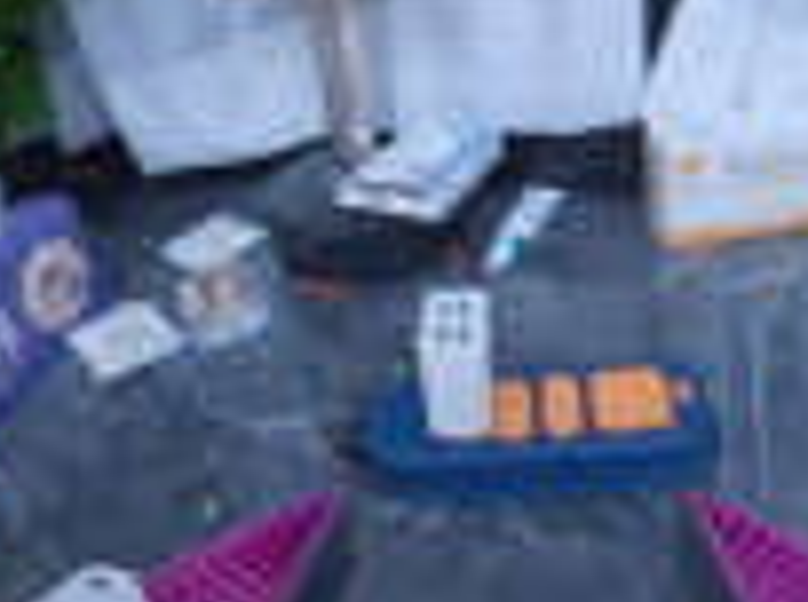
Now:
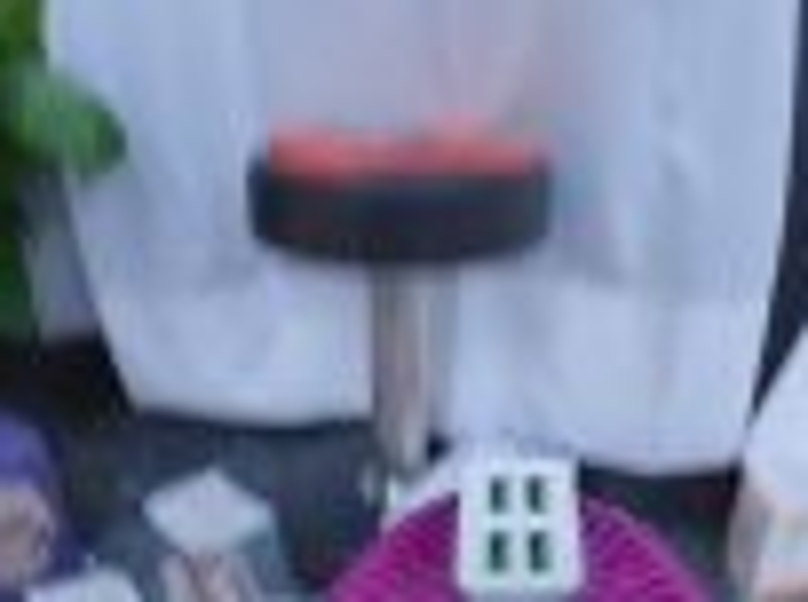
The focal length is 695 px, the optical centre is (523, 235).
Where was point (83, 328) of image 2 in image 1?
[100, 133]
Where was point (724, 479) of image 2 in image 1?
[629, 134]
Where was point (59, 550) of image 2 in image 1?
[92, 294]
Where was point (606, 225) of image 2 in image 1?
out of view
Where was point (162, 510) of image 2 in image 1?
[177, 250]
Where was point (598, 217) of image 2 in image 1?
out of view
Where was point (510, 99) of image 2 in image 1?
out of view
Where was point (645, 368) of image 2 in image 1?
[545, 47]
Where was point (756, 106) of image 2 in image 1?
out of view
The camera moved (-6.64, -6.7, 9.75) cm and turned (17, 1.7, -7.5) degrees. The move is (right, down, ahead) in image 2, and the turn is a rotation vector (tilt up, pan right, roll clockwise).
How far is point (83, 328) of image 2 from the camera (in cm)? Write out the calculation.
Match in image 1: (100, 133)
Lens distortion: too large to triangulate
Depth by eye ≈ 55.4 cm
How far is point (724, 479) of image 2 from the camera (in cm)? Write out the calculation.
Match in image 1: (629, 134)
Lens distortion: too large to triangulate
Depth by eye ≈ 43.1 cm
